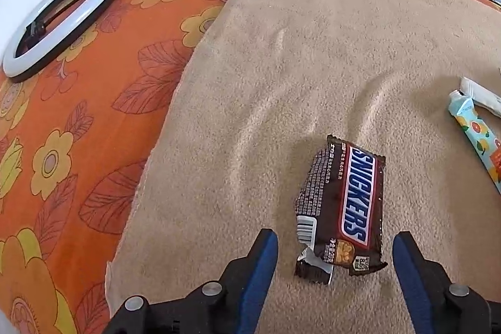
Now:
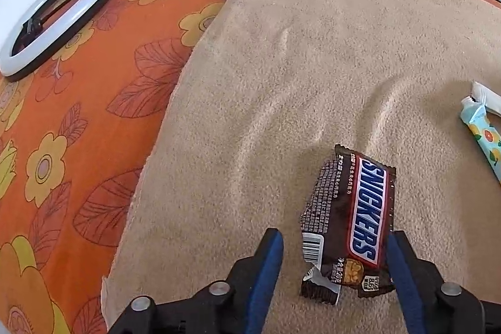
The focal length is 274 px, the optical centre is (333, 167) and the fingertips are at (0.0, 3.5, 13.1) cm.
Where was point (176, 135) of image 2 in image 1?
[179, 129]
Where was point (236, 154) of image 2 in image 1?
[235, 145]
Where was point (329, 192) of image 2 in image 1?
[321, 178]
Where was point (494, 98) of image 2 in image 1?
[482, 92]
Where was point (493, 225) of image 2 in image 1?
[481, 214]
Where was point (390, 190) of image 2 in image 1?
[379, 176]
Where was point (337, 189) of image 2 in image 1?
[329, 175]
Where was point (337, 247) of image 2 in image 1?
[329, 228]
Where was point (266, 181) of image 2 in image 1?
[263, 169]
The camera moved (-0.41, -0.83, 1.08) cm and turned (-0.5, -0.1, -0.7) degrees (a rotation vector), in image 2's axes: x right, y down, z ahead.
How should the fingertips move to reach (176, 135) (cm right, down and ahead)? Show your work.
In image 1: (179, 129)
Lens distortion: too large to triangulate
Depth by eye ≈ 15.0 cm
Right of the camera ≈ -9.8 cm
Down from the camera ≈ -1.9 cm
Offset = (right, down, depth) − fingertips = (-9.8, -1.9, 15.0) − (0.0, 3.5, 13.1) = (-9.8, -5.4, 1.9) cm
Between the fingers? no
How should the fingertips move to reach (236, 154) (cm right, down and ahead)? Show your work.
In image 1: (235, 145)
Lens distortion: small
Without the rotation = (235, 145) rotated by (0.5, 0.1, 0.7) degrees = (236, 141)
Shift in y = 141 − 154 = -13 px
Pixels from centre = 141 − 167 = -26 px
Depth = (focal length × move down − pixels from centre × move ahead) / shift = (274 × (-0.83) − (-26) × 1.08) / (-13) = (-227.42 − (-28.08)) / (-13) = -199.34 / (-13) = 15.3 cm
Right of the camera ≈ -5.6 cm
Down from the camera ≈ -0.7 cm
Offset = (right, down, depth) − fingertips = (-5.6, -0.7, 15.3) − (0.0, 3.5, 13.1) = (-5.6, -4.2, 2.2) cm
Between the fingers? no
